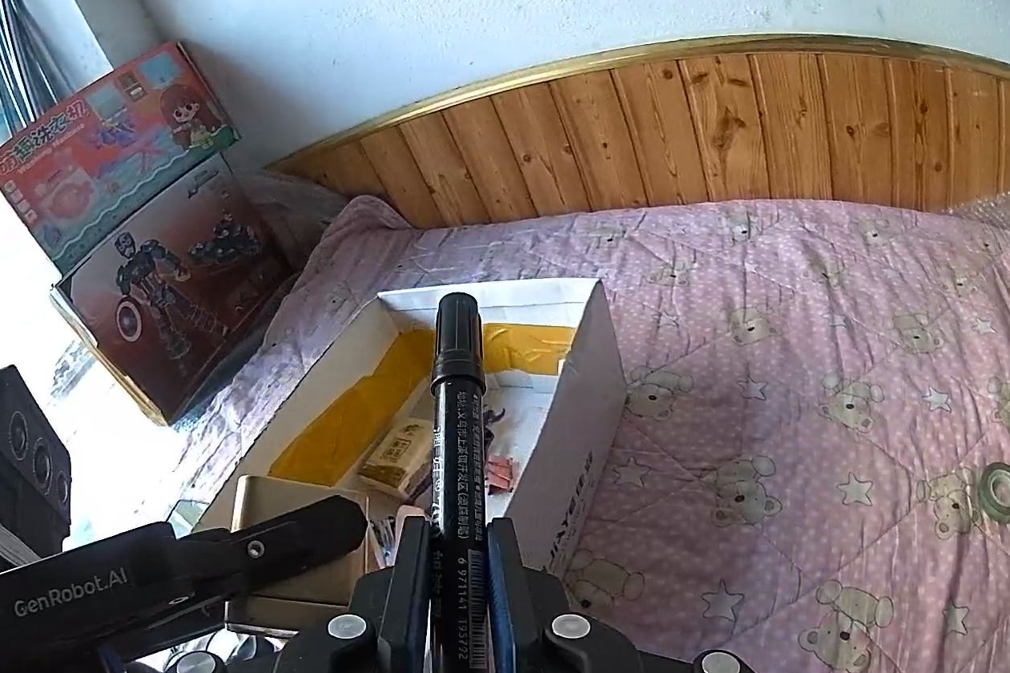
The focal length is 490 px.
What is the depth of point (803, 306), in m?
0.388
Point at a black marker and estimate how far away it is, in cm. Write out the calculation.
Location: (456, 502)
Endpoints: (434, 529), (486, 529)
Size in the image = 486 - 434 = 52 px
True size ≈ 1.3 cm
Distance from the camera = focal length · true size / size in the image = 490 · 1.3 / 52 = 12.2 cm
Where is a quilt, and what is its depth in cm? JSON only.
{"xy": [817, 582], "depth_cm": 23.4}
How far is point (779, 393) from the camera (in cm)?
34.1
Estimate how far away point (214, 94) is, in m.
0.808
